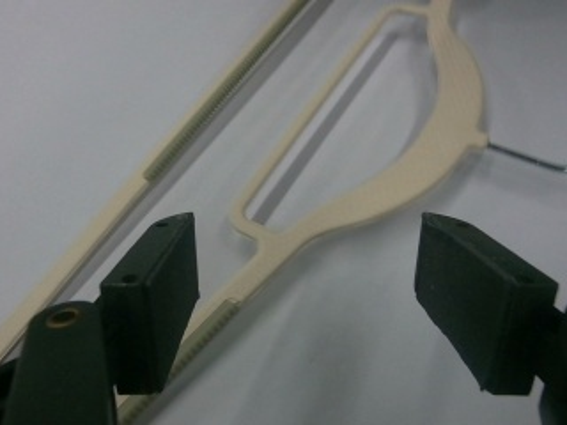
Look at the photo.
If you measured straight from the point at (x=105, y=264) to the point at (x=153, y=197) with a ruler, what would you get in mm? about 39mm
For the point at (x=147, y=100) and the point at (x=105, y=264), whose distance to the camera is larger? the point at (x=147, y=100)
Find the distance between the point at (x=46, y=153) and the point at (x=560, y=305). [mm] about 257mm
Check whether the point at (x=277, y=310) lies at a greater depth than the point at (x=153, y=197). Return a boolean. false
